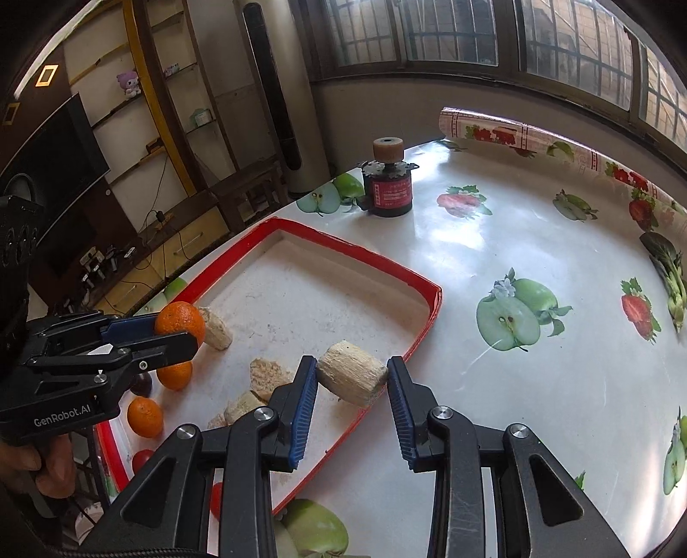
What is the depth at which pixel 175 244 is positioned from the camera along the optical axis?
1387 millimetres

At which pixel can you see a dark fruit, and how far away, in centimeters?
(142, 383), 18.3 centimeters

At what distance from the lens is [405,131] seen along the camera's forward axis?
1343 millimetres

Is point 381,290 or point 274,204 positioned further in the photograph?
point 274,204

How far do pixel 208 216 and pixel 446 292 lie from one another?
1675 mm

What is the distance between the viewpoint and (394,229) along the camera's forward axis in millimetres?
292

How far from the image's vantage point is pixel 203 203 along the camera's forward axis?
1.52 metres

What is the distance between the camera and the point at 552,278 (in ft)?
0.69

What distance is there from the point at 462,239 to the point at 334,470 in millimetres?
248

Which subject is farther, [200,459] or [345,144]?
[345,144]

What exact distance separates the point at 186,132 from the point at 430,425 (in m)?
2.07

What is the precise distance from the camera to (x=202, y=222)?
1.46 m

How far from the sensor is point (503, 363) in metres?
0.17

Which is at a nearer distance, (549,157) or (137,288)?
(549,157)

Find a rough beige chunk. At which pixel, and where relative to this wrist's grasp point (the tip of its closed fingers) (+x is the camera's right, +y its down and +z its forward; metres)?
[351,372], offset (-0.001, -0.003, -0.019)

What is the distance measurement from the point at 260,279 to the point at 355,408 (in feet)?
0.54

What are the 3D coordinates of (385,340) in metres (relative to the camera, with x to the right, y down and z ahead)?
(0.027, 0.034, 0.199)

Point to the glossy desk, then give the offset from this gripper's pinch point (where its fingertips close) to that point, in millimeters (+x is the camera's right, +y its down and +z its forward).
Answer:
(537, 386), offset (137, 31, 22)

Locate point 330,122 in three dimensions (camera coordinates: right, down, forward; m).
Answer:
(-0.150, -1.304, 1.689)

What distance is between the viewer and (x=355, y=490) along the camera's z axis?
0.440ft
